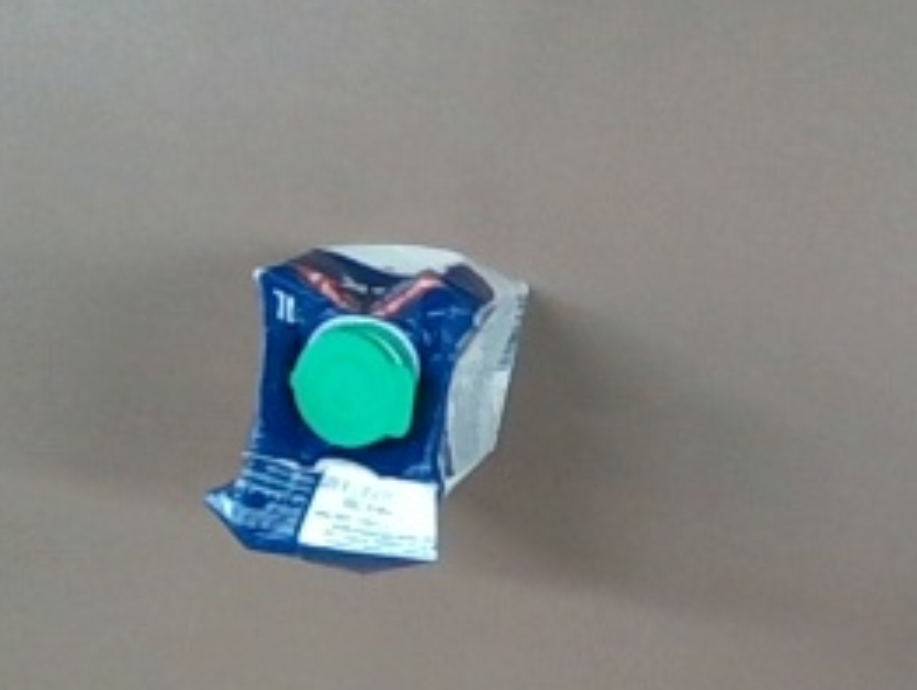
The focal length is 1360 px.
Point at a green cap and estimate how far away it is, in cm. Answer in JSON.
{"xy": [355, 376], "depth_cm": 36.5}
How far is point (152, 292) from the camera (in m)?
0.546
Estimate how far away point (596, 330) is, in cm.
55.2
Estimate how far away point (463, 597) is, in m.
0.570
